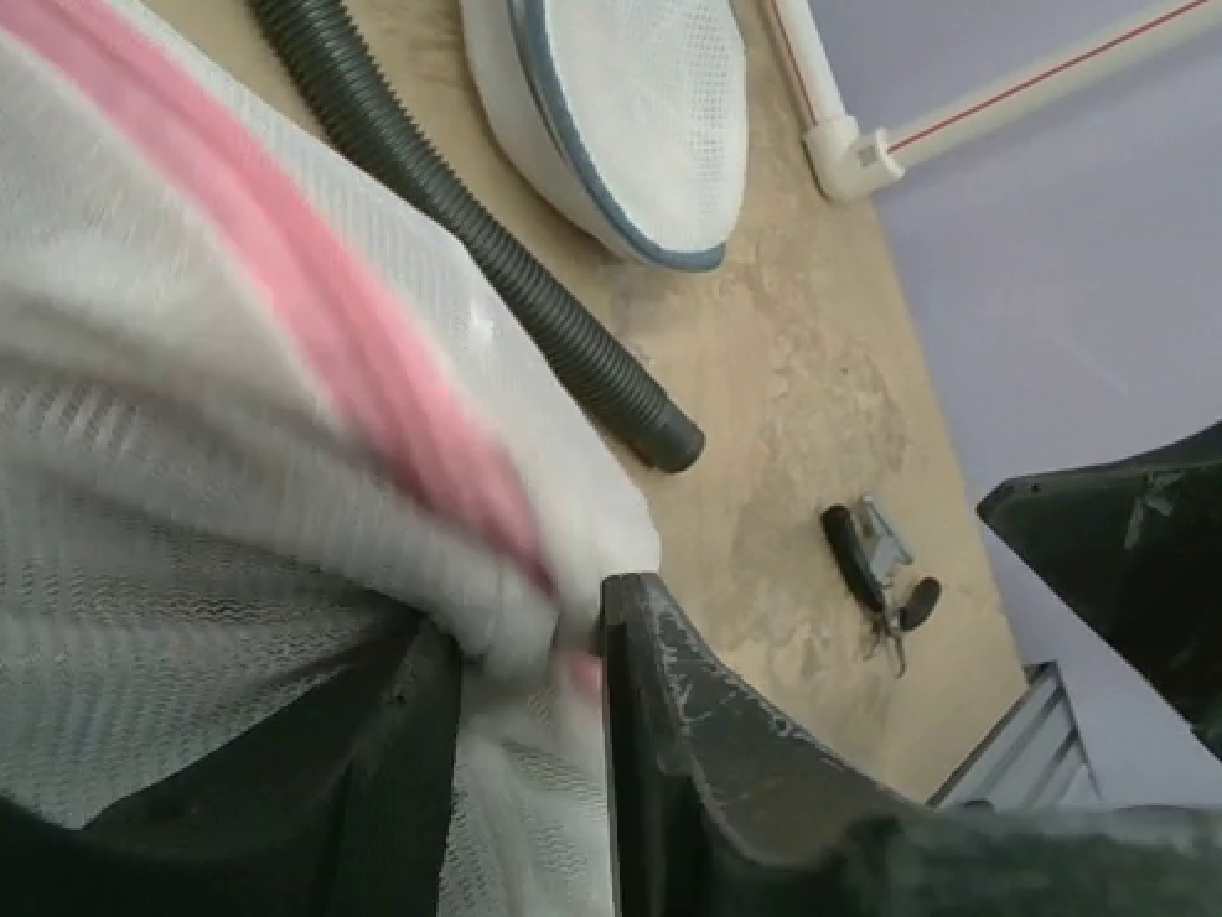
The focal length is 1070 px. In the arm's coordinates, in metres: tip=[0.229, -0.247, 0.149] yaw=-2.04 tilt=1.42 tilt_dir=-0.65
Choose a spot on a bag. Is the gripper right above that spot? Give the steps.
Bag: pixel (43, 405)
Spot straight below the gripper: (71, 739)
Error right in the picture ≈ -0.065 m
Error up in the picture ≈ 0.007 m
Picture right, in the arm's axes = (cos(yaw), sin(yaw)) = (cos(-2.04), sin(-2.04)) = (-0.452, -0.892)
Picture up, in the arm's axes = (-sin(yaw), cos(yaw)) = (0.892, -0.452)
Move = error right · picture right + error up · picture up = -0.065 · (-0.452, -0.892) + 0.007 · (0.892, -0.452) = (0.036, 0.055) m
Target = tip + move = (0.229, -0.247) + (0.036, 0.055) = (0.265, -0.192) m
Distance to move = √(0.036² + 0.055²) = 0.066 m
Lined up (within 0.02 m)? 0.066 ≥ 0.02, so no
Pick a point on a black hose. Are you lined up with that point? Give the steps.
Black hose: pixel (313, 35)
Spot straight below the gripper: (71, 739)
Error right in the picture ≈ 0.012 m
Error up in the picture ≈ 0.210 m
Picture right, in the arm's axes = (cos(yaw), sin(yaw)) = (cos(-2.04), sin(-2.04)) = (-0.452, -0.892)
Picture up, in the arm's axes = (-sin(yaw), cos(yaw)) = (0.892, -0.452)
Move = error right · picture right + error up · picture up = 0.012 · (-0.452, -0.892) + 0.210 · (0.892, -0.452) = (0.182, -0.106) m
Target = tip + move = (0.229, -0.247) + (0.182, -0.106) = (0.411, -0.353) m
Distance to move = √(0.182² + (-0.106)²) = 0.211 m
Lined up (within 0.02 m)? 0.211 ≥ 0.02, so no
